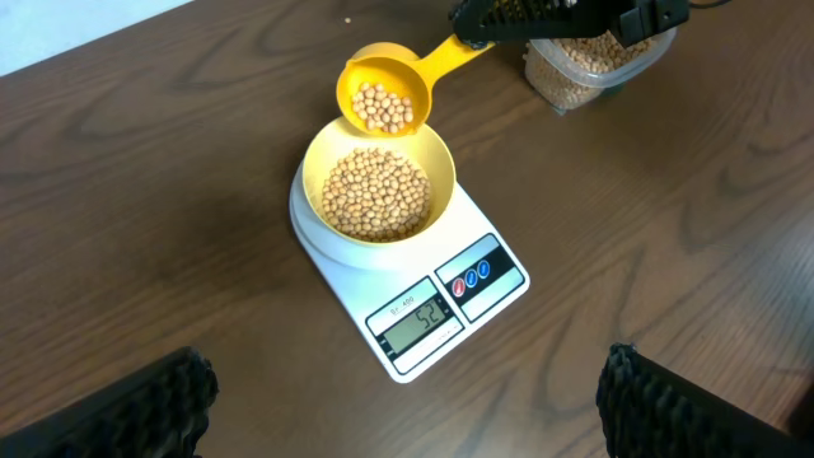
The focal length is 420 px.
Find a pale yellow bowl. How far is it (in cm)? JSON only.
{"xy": [337, 139], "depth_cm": 34.4}
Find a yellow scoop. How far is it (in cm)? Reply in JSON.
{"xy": [386, 64], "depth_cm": 26.3}
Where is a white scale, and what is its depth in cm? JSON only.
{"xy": [420, 293], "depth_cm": 35.3}
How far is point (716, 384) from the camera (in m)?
0.375
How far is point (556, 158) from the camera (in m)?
0.449
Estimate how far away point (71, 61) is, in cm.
42.7
